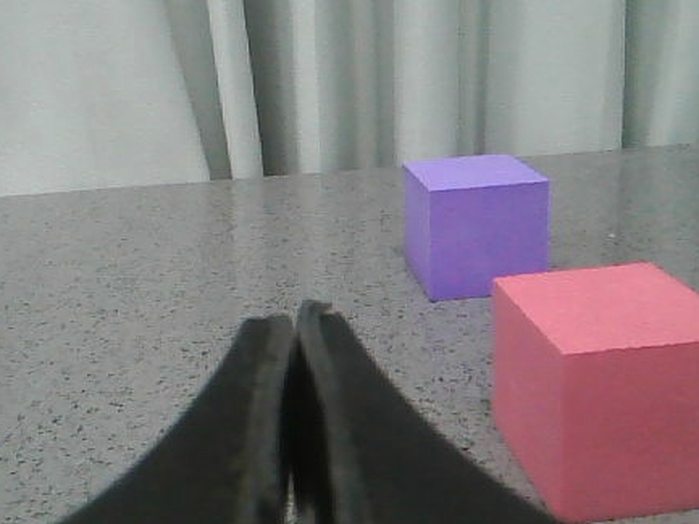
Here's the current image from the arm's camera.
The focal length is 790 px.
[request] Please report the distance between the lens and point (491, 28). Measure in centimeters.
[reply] It's roughly 67.7 cm from the lens.
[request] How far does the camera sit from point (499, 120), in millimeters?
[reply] It's about 701 mm away.
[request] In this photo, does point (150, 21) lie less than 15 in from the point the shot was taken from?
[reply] no
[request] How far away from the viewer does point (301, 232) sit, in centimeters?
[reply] Close to 52.1 cm.
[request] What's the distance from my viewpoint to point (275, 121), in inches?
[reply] Close to 26.5 in.
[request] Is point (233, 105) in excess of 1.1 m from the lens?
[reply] no
